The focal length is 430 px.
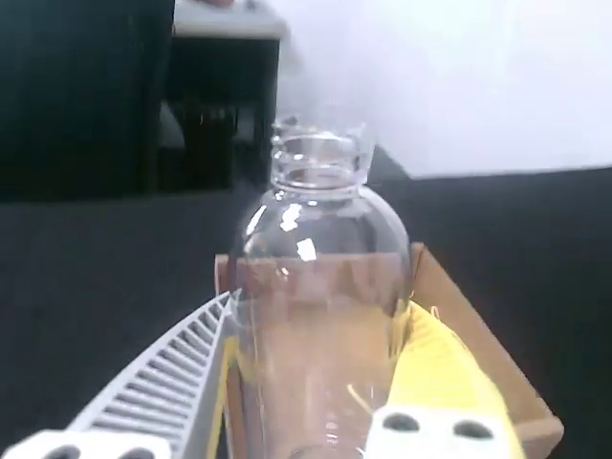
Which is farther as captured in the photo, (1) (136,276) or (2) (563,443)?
(1) (136,276)

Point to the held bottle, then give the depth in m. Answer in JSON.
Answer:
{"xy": [316, 288], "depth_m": 0.099}

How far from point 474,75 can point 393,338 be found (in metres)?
1.03

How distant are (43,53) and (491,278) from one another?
572 mm

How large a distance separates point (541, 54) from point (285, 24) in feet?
3.00

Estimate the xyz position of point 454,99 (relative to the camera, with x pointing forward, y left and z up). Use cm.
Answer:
(105.3, -38.8, 30.0)

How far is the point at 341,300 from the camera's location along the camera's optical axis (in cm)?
9.9

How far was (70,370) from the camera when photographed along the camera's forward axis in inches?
10.88

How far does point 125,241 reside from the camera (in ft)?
1.28

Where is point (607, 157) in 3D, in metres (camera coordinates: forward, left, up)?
(0.742, -0.535, 0.114)

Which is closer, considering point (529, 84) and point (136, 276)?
point (136, 276)

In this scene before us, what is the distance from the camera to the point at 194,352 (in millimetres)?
101

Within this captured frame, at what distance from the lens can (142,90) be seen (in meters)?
0.61

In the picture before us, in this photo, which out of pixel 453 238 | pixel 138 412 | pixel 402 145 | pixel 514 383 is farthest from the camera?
pixel 402 145

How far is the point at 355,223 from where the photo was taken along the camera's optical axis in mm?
101

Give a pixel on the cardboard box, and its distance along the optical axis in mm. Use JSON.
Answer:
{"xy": [469, 326], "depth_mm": 278}

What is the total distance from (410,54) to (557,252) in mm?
895

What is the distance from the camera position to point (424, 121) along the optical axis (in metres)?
1.18

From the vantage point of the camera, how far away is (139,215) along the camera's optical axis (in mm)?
424
